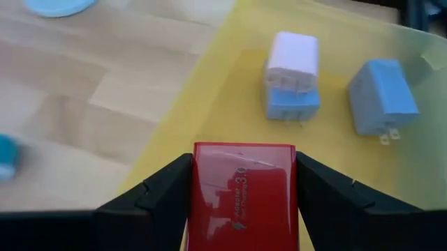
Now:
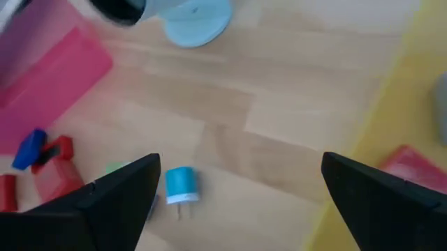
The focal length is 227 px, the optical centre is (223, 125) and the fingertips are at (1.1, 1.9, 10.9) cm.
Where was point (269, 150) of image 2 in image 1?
[110, 122]
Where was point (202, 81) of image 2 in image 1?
[54, 51]
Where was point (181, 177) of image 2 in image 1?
out of view
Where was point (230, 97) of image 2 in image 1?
[81, 70]
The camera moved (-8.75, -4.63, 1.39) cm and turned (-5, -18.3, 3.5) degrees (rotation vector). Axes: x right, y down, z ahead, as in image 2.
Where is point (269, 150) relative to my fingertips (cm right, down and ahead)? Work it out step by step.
Match in image 1: (110, 122)
Lens distortion: small
Corrected for the turn = (110, 122) rotated by (5, 18.3, -3.5) degrees = (190, 107)
Shift in x = 190 - 269 = -79 px
Pixels from centre = 190 - 223 = -33 px
Depth = (focal length * move right - pixels from centre * move ahead) / shift = (227 * (-8.75) - (-33) * 1.39) / (-79) = (-1986.25 - (-45.87)) / (-79) = -1940.38 / (-79) = 24.6 cm
Right of the camera = (x - centre x) * depth / focal length = (269 - 223) * 24.6 / 227 = 5.0 cm
Down from the camera = (y - centre y) * depth / focal length = (150 - 125) * 24.6 / 227 = 2.7 cm
From the fingertips = (right, down, depth) - fingertips = (5.0, 2.7, 24.6) - (1.1, 1.9, 10.9) = (3.9, 0.8, 13.7) cm
Would closing now pinch that exact spot? no
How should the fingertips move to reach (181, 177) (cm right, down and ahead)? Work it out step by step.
Match in image 1: out of view, so can't triangulate
Depth ≈ 23.2 cm
Right of the camera = (x - centre x) * depth / focal length = (181 - 223) * 23.2 / 227 = -4.3 cm
Down from the camera = (y - centre y) * depth / focal length = (177 - 125) * 23.2 / 227 = 5.3 cm
From the fingertips = (right, down, depth) - fingertips = (-4.3, 5.3, 23.2) - (1.1, 1.9, 10.9) = (-5.4, 3.4, 12.3) cm
Would closing now pinch that exact spot? no
